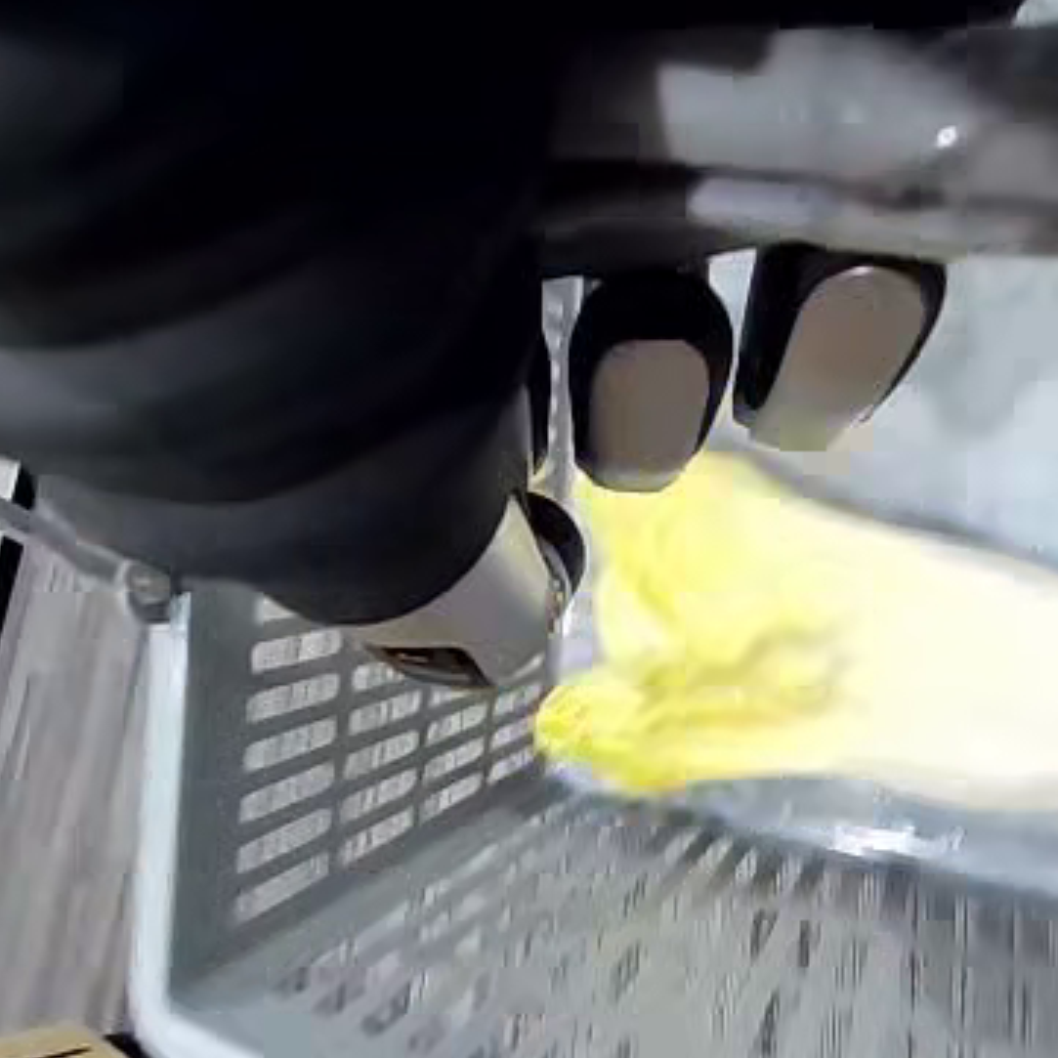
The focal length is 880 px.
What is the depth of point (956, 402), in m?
0.303
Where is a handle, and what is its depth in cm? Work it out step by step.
Location: (965, 127)
Edge pixels: (984, 28), (998, 253)
Size in the image = sqrt((998 - 984)^2 + (253 - 28)^2) = 225 px
Real size ≈ 1.6 cm
Depth = focal length * real size / size in the image = 880 * 1.6 / 225 = 6.3 cm
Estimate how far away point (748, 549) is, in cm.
31.8
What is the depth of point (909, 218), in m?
0.066
